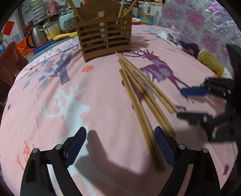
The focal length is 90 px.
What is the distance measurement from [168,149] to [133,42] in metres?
0.34

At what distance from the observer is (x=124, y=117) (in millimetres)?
134

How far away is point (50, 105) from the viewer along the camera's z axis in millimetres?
142

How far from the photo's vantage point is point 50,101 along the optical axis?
0.15 metres

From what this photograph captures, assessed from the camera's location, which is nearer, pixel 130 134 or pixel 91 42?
pixel 130 134

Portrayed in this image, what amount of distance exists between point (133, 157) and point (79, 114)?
0.10 m

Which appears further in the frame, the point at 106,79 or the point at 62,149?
the point at 106,79

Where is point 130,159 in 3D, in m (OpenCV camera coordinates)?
(0.012, 0.077, 0.099)

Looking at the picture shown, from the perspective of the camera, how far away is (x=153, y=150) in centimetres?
10.4

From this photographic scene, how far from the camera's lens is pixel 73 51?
0.26 m

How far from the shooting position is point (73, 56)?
24.6cm

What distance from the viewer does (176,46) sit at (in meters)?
0.33

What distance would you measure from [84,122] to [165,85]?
165 millimetres

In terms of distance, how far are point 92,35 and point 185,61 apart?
29.1 centimetres

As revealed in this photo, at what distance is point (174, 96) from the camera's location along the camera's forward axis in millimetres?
158

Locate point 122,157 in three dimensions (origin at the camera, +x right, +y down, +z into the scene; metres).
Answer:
(0.002, 0.075, 0.100)

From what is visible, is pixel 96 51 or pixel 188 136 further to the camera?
pixel 96 51
